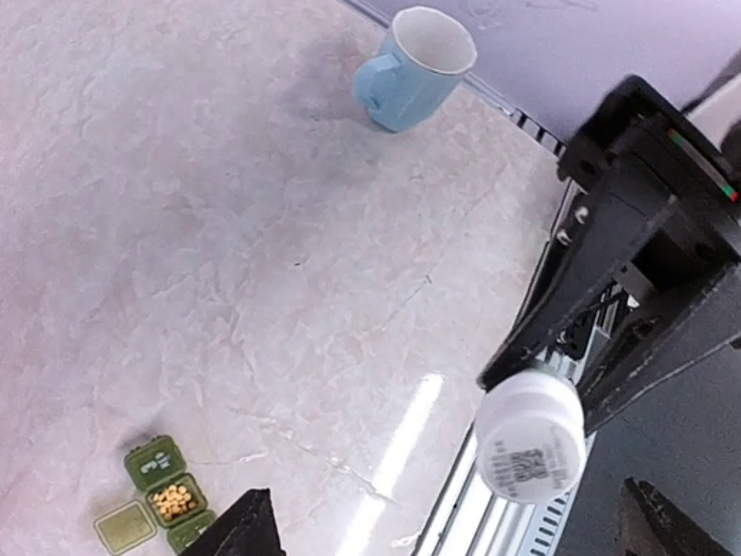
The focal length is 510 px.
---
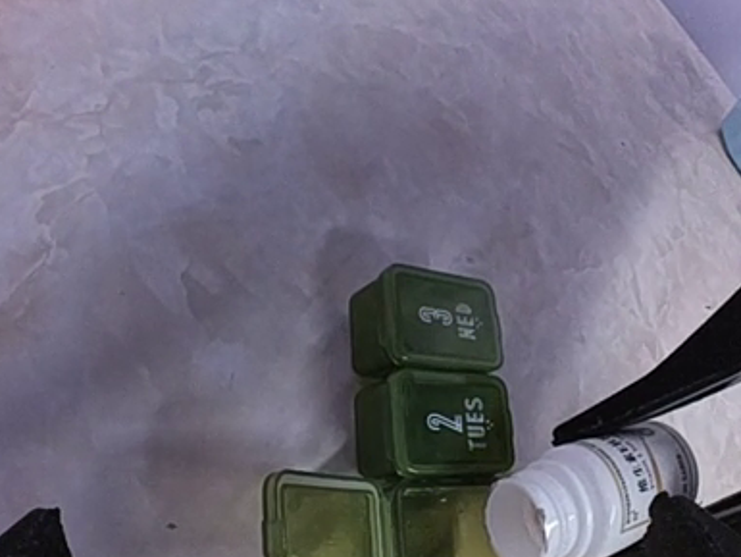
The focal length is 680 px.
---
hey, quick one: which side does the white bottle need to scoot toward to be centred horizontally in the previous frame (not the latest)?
left
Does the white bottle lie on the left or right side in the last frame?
right
